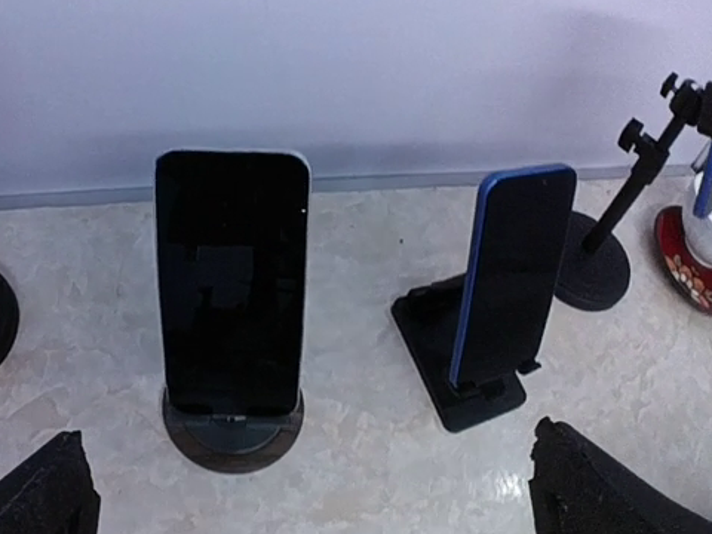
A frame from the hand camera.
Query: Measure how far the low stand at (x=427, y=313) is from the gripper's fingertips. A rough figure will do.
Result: Something like 31 centimeters.
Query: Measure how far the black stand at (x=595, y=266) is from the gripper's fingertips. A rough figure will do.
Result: Something like 43 centimeters.
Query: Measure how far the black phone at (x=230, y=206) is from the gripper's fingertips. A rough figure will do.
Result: Something like 15 centimeters.
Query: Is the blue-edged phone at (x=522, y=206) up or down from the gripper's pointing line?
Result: Shift down.
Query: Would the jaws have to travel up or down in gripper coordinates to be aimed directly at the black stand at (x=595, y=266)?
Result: It's down.
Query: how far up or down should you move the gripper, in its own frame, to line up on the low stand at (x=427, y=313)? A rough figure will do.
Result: It's 16 centimeters down in the gripper's frame.
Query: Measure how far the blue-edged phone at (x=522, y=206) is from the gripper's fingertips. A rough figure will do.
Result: Something like 22 centimeters.
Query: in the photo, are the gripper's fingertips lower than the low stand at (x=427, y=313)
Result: Yes.
